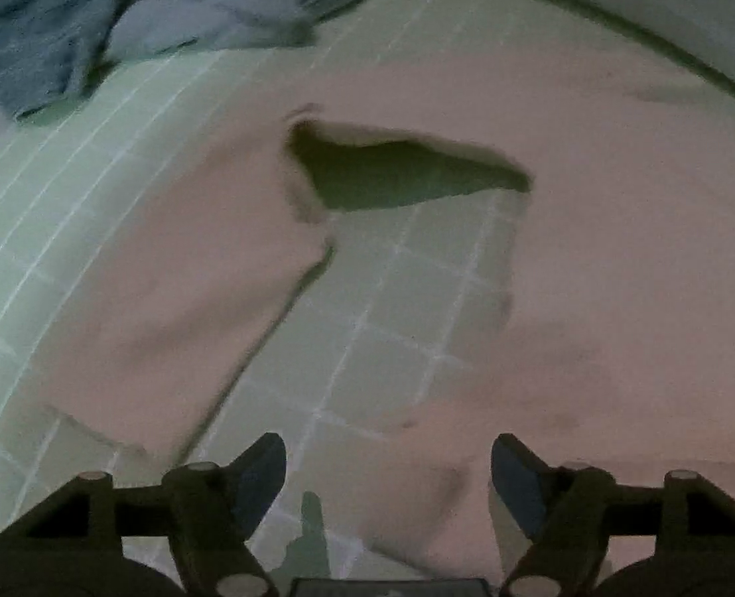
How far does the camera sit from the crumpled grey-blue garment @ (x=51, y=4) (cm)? 27.7
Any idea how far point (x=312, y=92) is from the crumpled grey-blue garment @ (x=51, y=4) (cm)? 23.5
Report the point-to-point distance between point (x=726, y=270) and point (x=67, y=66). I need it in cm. 49.9
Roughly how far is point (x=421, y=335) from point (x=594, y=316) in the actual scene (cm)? 10.1
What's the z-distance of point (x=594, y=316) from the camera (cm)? 25.7
